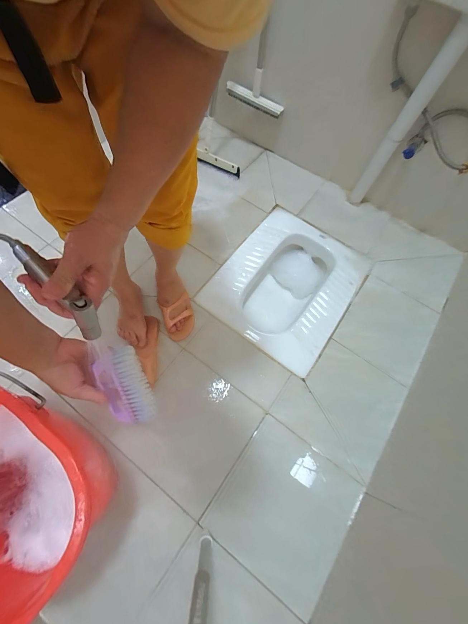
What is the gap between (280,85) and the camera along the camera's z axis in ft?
3.046

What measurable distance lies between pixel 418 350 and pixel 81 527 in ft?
3.022

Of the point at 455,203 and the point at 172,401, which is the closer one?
the point at 172,401

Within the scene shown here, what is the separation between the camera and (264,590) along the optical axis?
55.1 centimetres

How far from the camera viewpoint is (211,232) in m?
0.923

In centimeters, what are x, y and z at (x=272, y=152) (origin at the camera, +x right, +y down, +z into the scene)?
(16.7, -68.5, 109.3)

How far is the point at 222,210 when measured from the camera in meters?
0.964

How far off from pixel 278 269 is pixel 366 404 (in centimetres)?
56.6

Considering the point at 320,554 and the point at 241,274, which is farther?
the point at 241,274

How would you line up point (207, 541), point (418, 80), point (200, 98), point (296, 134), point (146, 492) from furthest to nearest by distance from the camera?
point (296, 134) > point (418, 80) > point (146, 492) > point (207, 541) > point (200, 98)

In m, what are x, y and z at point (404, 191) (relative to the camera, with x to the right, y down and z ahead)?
(0.691, -0.486, 1.028)

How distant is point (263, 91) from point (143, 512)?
53.79 inches

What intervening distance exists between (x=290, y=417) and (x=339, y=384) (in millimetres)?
178

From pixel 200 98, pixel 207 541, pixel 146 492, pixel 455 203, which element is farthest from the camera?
pixel 455 203

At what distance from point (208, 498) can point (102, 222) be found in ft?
2.095

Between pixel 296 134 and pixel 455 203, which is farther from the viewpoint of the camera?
pixel 296 134

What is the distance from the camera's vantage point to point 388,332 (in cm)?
83.0

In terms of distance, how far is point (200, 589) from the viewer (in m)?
0.438

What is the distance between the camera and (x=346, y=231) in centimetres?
103.7

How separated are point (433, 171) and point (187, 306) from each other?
973 millimetres

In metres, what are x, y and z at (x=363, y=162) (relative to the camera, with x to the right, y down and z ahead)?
(0.464, -0.536, 0.909)

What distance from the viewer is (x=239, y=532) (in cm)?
58.6

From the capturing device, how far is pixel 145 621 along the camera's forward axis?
516 mm
